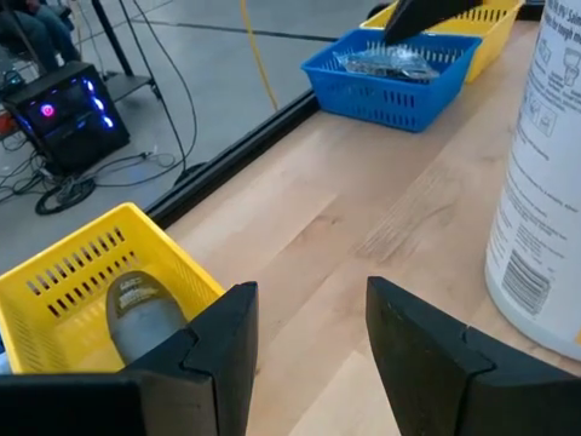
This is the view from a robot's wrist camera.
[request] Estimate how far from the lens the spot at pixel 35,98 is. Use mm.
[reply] roughly 2131 mm
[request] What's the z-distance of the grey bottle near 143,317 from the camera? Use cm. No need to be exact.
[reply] roughly 24 cm
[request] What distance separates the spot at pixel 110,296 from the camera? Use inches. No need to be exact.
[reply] roughly 10 in
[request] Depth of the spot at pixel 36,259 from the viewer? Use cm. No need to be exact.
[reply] roughly 26 cm
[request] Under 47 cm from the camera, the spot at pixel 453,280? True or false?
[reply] true
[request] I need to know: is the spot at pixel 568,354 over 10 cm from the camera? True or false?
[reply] true
